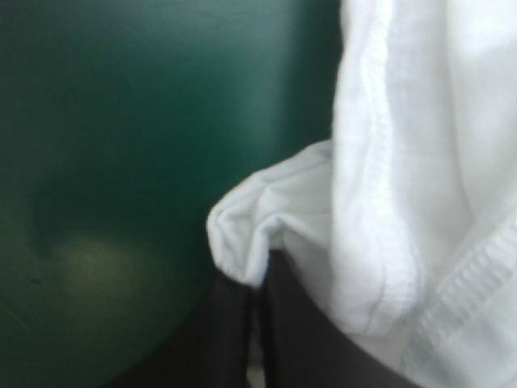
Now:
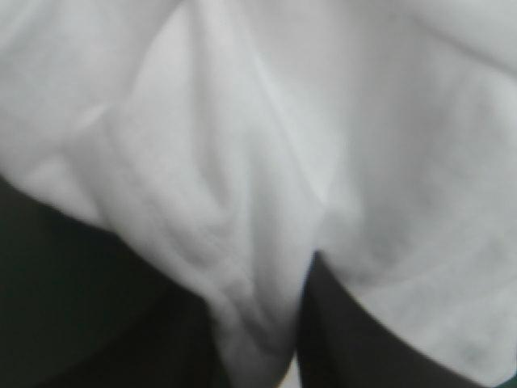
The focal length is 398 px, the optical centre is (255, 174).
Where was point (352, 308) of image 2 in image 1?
on the gripper
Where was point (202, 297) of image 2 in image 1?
on the gripper
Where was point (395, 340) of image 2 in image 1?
on the gripper
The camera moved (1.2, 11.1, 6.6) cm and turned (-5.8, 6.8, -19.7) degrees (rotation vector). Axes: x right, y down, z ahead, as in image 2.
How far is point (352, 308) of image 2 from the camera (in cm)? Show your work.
Same point in image 1: it moves with the camera, so can't triangulate
Depth by eye ≈ 8.5 cm
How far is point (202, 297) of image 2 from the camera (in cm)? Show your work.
Same point in image 1: it moves with the camera, so can't triangulate
Depth by eye ≈ 9.0 cm
